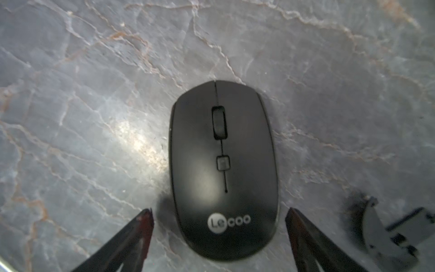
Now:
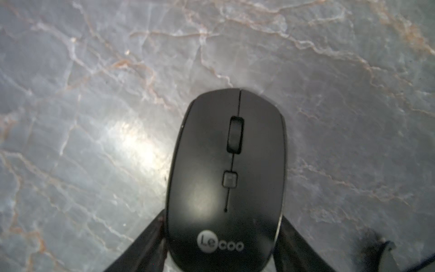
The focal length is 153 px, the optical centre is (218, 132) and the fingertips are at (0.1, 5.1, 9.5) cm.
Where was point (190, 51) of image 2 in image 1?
[183, 22]
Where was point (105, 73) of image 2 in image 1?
[102, 44]
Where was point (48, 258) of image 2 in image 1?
[50, 225]
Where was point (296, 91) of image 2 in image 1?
[284, 59]
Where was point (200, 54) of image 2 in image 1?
[192, 25]
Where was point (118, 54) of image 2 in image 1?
[114, 26]
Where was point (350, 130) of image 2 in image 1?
[335, 95]
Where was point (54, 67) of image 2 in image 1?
[52, 40]
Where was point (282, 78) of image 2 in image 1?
[271, 46]
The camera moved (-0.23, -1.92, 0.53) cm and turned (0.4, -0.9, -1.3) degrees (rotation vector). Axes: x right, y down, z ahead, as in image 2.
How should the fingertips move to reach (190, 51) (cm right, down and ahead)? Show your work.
Same point in image 1: (183, 22)
Lens distortion: small, but non-square pixels can throw off triangulation
Estimated depth ≈ 9.4 cm
Right of the camera ≈ -1.7 cm
Down from the camera ≈ -4.7 cm
Offset = (right, down, depth) − fingertips = (-1.7, -4.7, 9.4) − (0.1, 5.1, 9.5) = (-1.8, -9.8, -0.1) cm
Between the fingers? no
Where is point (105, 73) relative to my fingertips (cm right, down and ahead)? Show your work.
Same point in image 1: (102, 44)
Lens distortion: small, but non-square pixels can throw off triangulation
Estimated depth ≈ 9.4 cm
Right of the camera ≈ -7.0 cm
Down from the camera ≈ -3.4 cm
Offset = (right, down, depth) − fingertips = (-7.0, -3.4, 9.4) − (0.1, 5.1, 9.5) = (-7.1, -8.5, -0.1) cm
Between the fingers? no
